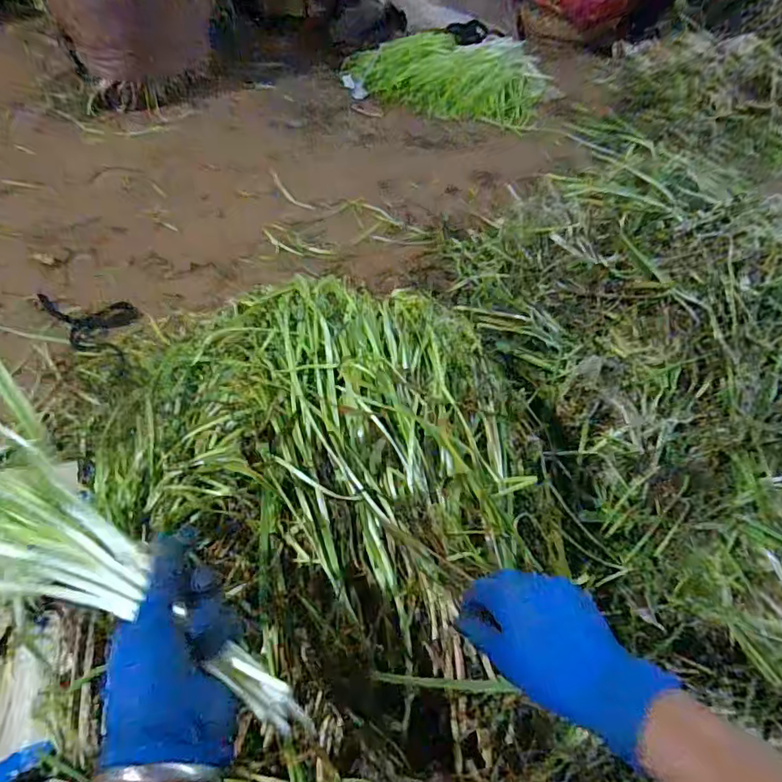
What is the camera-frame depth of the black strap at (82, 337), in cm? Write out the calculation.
Opposite edges: (37, 293), (133, 323)
True span across the line of sight ≈ 19.0 cm
Span in pixels = √((133 − 37)² + (323 − 293)²) = 101 px
Focal length ≈ 530 px
Depth = focal length × true span / span in pixels = 530 × 19.0 / 101 = 99.7 cm
